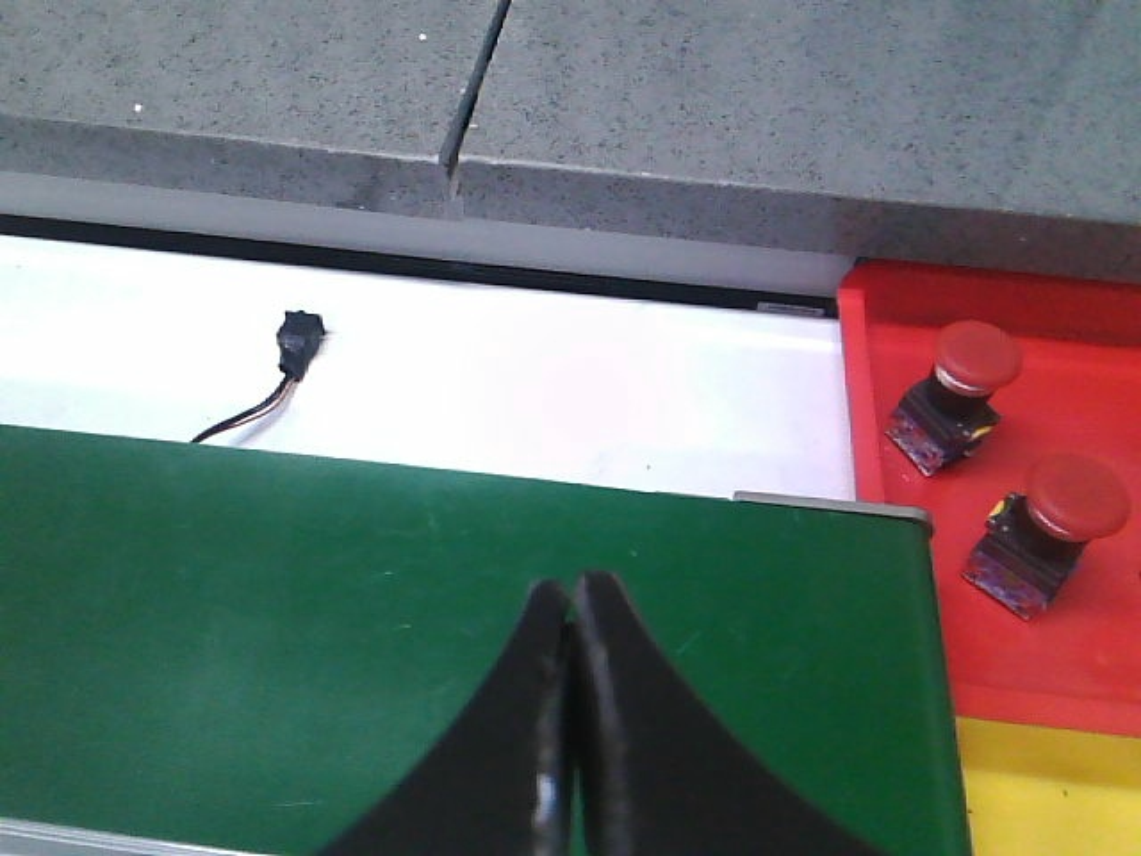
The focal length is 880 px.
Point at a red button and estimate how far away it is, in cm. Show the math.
Location: (1075, 494)
Endpoints: (1078, 455), (1078, 541)
Size in the image = 541 - 455 = 86 px
Real size: about 3.6 cm
Distance = focal length * real size / size in the image = 880 * 3.6 / 86 = 36.8 cm
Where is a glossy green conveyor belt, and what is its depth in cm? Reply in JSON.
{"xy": [243, 633], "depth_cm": 31.8}
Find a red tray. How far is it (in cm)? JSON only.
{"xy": [1063, 669], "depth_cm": 38.2}
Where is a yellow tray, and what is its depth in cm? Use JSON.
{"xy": [1052, 792], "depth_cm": 35.2}
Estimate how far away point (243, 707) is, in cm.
30.2
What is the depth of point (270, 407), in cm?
46.0
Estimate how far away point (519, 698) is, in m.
0.082
